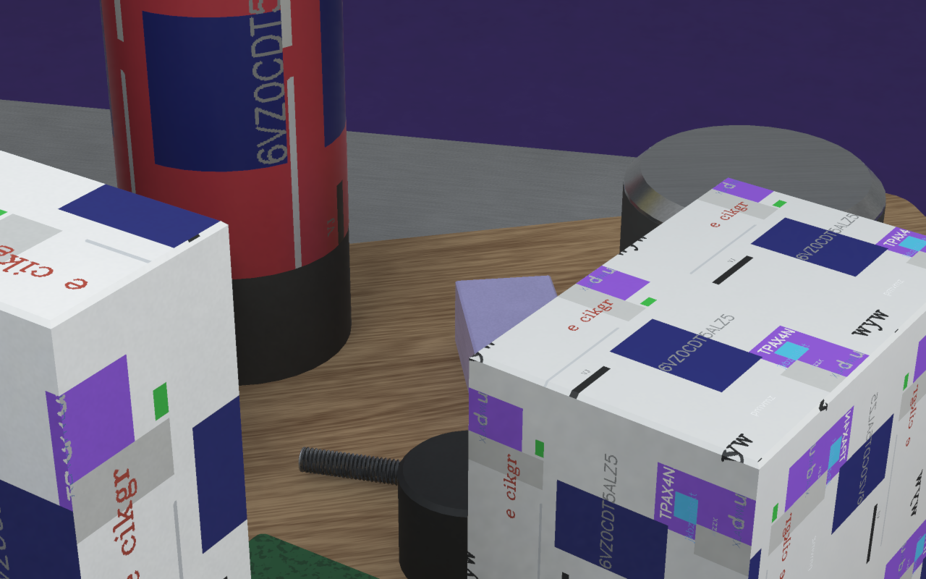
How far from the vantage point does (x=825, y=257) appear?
34.5 centimetres

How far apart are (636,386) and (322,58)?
0.922 feet

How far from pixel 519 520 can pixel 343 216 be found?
0.949ft

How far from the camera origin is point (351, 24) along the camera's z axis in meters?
3.018

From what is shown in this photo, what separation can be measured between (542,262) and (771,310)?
348mm

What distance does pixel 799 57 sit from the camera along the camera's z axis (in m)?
2.896

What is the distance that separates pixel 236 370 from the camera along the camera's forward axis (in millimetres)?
294

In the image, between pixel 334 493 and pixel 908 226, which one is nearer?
pixel 334 493

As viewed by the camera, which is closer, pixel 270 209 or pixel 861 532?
pixel 861 532

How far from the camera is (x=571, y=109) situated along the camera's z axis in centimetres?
270.6

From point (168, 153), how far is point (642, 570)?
0.293m

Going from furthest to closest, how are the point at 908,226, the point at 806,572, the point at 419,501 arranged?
the point at 908,226, the point at 419,501, the point at 806,572

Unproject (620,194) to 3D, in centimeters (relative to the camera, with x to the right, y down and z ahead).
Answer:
(6.3, -3.8, 72.7)

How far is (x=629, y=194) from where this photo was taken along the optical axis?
45.4 cm

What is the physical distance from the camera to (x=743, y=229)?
35.5cm

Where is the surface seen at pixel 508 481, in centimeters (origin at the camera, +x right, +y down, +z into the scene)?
(0.8, 3.4, 31.9)

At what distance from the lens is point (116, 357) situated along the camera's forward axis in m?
0.267

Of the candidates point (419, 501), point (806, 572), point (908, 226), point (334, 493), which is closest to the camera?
point (806, 572)

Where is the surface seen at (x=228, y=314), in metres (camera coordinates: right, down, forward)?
(-0.037, 0.004, 0.288)

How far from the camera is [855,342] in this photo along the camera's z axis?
317mm

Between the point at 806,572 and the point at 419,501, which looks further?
the point at 419,501

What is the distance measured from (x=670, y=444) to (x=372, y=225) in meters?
0.417

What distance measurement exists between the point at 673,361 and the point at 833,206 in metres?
0.143
